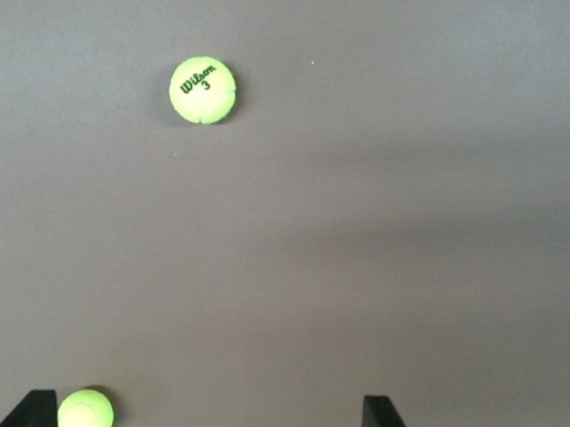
the tennis ball at (202, 90) how wide
[a] 2.6 inches
[b] 4.5 inches
[c] 7.7 inches
a
